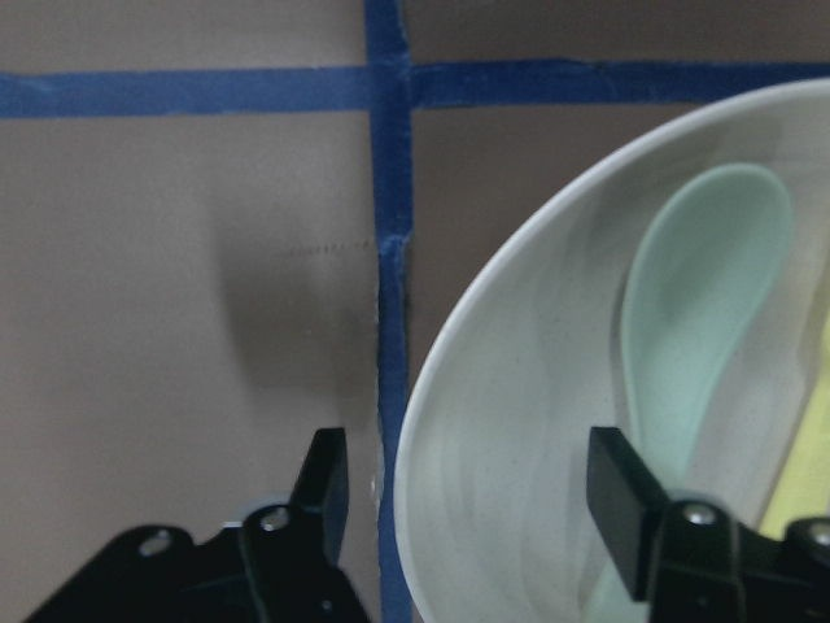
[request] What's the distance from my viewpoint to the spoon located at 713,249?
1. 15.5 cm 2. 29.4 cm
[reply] 1. 15.5 cm
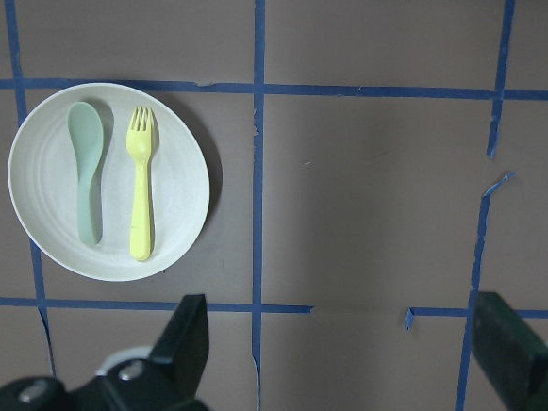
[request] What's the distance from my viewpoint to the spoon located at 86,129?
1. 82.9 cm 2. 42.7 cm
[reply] 2. 42.7 cm
